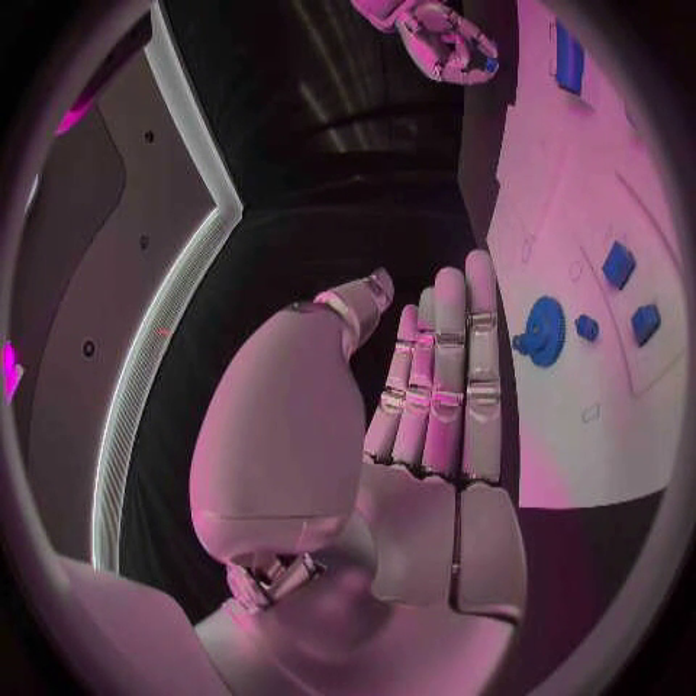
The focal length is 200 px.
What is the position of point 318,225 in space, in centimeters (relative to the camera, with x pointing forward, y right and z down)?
(80.2, -13.9, -43.6)

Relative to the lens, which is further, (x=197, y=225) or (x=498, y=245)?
(x=197, y=225)

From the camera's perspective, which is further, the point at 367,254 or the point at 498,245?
the point at 367,254

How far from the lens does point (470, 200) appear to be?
0.428 metres

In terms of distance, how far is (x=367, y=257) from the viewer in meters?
0.658

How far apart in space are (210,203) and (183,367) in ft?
2.835

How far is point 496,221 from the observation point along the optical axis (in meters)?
0.281

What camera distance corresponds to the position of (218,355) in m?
0.669

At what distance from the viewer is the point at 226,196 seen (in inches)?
39.86

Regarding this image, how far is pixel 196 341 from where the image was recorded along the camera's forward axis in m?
0.736

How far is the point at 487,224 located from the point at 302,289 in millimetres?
584

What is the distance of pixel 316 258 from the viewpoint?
72.3 cm

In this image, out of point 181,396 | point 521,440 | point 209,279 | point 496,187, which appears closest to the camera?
point 521,440

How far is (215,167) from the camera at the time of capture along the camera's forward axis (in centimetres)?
91.7

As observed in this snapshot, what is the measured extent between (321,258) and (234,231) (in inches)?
30.48

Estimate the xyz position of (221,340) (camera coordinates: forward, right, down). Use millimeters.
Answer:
(695, -517, -28)

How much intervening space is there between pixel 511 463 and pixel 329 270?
0.664 m

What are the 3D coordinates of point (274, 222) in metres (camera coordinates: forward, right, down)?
(0.923, -0.397, -0.537)

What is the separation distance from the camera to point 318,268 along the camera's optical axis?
0.699m

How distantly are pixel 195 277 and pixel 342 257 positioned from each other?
34.59 inches

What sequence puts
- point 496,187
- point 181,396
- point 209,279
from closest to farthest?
point 496,187, point 181,396, point 209,279

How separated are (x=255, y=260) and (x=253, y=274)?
3.12 inches
